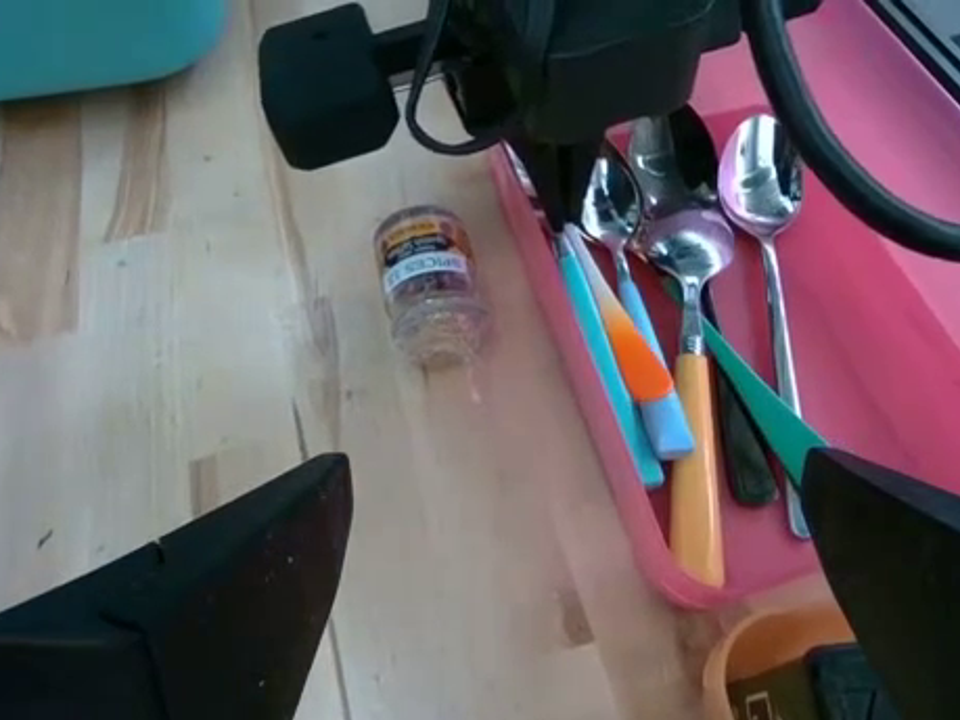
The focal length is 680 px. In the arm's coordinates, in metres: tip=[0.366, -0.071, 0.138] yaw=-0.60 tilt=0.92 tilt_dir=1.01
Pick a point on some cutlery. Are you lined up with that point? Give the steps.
Cutlery: pixel (758, 166)
Going straight down, the gripper lands at: (583, 654)
Gap right in the image ≈ 0.089 m
Gap up in the image ≈ 0.210 m
Image right, in the arm's axes = (cos(yaw), sin(yaw)) = (cos(-0.60), sin(-0.60)) = (0.825, -0.565)
Image up, in the arm's axes = (-sin(yaw), cos(yaw)) = (0.565, 0.825)
Move = gap right × image right + gap up × image up = 0.089 × (0.825, -0.565) + 0.210 × (0.565, 0.825) = (0.192, 0.123) m
New position = tip + move = (0.366, -0.071) + (0.192, 0.123) = (0.558, 0.052) m
Length of the move = √(0.192² + 0.123²) = 0.228 m
Lined up (within 0.02 m)? 0.228 ≥ 0.02, so no
